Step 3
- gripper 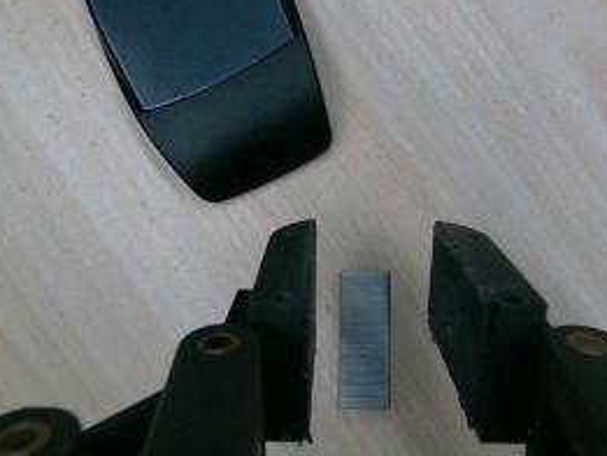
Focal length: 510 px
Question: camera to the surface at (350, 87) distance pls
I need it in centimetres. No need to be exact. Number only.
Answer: 14

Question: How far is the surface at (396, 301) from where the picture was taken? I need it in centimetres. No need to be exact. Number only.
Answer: 13

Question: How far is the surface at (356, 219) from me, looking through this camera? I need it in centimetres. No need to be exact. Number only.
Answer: 13

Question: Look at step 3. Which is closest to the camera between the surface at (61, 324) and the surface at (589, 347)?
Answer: surface at (589, 347)

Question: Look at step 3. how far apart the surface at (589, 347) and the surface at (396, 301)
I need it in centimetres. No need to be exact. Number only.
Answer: 7

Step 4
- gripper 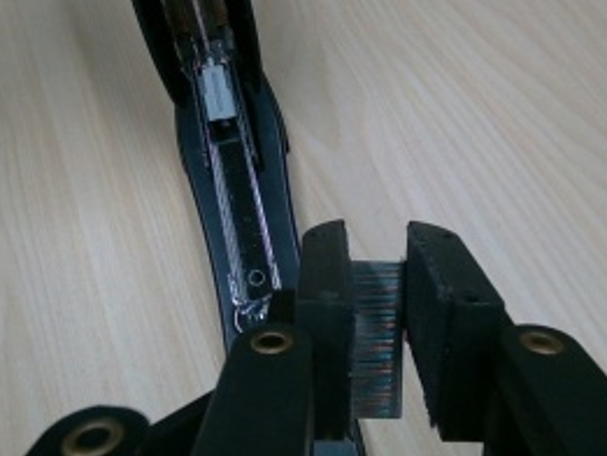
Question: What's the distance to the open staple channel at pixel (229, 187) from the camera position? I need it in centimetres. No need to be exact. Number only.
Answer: 21

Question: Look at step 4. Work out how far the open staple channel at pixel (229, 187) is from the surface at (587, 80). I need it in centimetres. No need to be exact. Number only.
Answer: 21

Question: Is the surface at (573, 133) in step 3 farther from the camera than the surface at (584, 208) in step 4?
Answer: No.

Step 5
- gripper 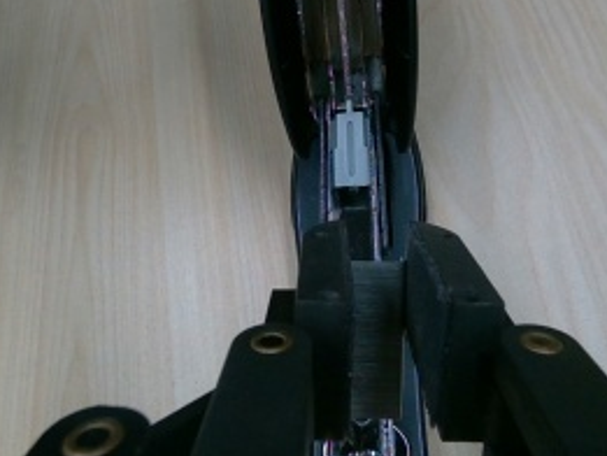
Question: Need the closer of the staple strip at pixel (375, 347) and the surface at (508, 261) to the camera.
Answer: staple strip at pixel (375, 347)

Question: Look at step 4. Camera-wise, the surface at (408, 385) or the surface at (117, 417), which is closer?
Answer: surface at (117, 417)

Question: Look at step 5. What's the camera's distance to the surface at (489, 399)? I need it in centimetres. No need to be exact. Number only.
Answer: 8

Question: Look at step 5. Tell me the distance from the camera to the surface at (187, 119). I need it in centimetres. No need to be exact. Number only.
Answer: 24

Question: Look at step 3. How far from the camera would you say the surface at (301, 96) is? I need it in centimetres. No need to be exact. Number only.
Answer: 13

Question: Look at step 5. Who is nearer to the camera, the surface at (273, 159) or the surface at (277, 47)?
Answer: surface at (277, 47)

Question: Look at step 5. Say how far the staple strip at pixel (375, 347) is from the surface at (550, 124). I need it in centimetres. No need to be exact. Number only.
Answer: 15

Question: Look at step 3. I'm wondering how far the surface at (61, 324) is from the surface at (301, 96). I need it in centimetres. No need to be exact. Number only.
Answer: 9

